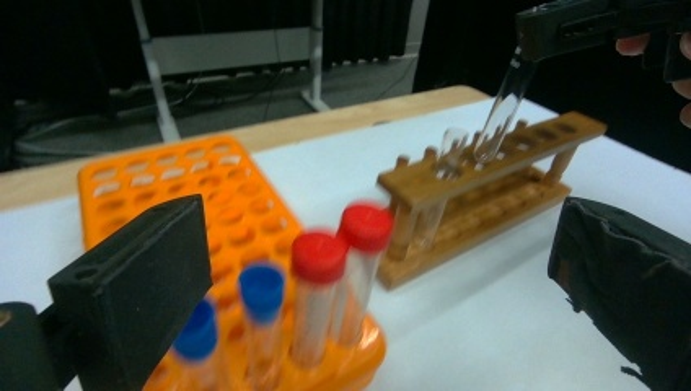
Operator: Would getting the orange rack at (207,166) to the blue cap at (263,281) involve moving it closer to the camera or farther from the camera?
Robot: Closer
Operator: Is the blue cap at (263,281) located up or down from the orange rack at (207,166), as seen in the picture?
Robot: Down
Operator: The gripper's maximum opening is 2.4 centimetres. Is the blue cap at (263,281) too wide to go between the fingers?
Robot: Nope
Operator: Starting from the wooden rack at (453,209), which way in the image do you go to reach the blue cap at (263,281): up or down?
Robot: Down
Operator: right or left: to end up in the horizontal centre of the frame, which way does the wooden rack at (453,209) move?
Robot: Left
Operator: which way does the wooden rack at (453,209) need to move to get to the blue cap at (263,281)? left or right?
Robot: Left
